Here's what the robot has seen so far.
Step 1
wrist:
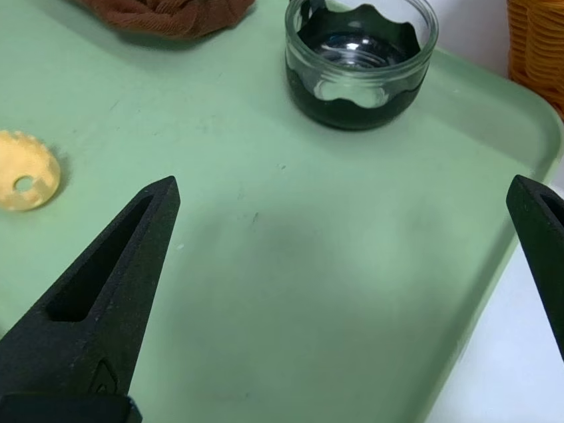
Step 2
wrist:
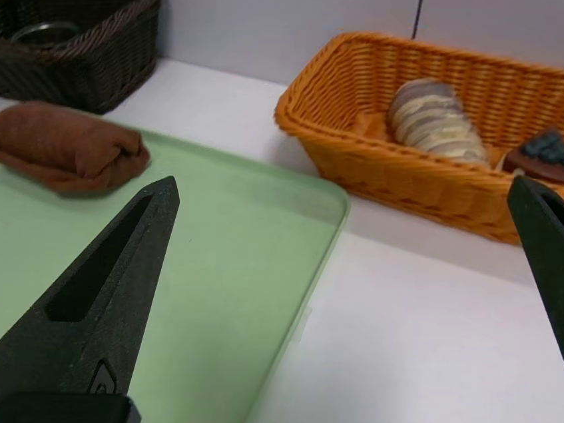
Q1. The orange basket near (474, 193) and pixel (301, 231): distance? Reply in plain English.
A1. A string stretched from the orange basket near (474, 193) to pixel (301, 231) would measure 14.6 cm.

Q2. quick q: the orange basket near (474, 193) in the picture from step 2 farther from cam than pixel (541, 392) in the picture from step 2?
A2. yes

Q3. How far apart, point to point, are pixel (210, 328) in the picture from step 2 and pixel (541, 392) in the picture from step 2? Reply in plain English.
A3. Pixel (541, 392) in the picture from step 2 lies at a distance from pixel (210, 328) in the picture from step 2 of about 23.2 cm.

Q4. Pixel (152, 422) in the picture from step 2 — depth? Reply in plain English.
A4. Seen from the camera, pixel (152, 422) in the picture from step 2 lies at a depth of 27.3 cm.

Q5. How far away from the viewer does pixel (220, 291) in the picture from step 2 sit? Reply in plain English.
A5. Pixel (220, 291) in the picture from step 2 has a depth from the camera of 34.0 cm.

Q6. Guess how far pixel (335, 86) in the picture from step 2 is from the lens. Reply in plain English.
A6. Seen from the camera, pixel (335, 86) in the picture from step 2 lies at a depth of 44.9 cm.

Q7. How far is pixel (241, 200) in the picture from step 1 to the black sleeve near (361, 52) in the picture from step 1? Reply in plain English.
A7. The black sleeve near (361, 52) in the picture from step 1 lies at a distance from pixel (241, 200) in the picture from step 1 of about 11.6 cm.

